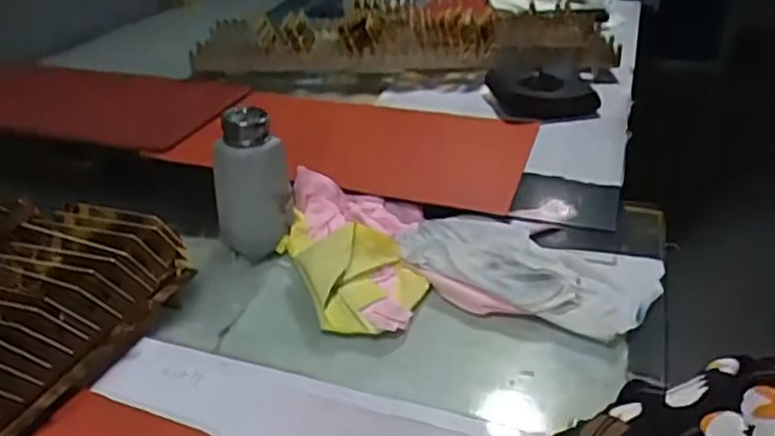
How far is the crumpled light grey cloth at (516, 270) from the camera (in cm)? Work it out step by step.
Edge pixels: (398, 239), (660, 296)
True size ≈ 22.5 cm
Apparent size = √((660 - 398)² + (296 - 239)²) = 268 px
Focal length ≈ 680 px
Depth = focal length · true size / apparent size = 680 · 22.5 / 268 = 57.1 cm
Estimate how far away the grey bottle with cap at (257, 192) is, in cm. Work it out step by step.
Edge pixels: (246, 105), (258, 261)
True size ≈ 13.6 cm
Apparent size = √((258 - 246)² + (261 - 105)²) = 156 px
Depth = focal length · true size / apparent size = 680 · 13.6 / 156 = 59.3 cm
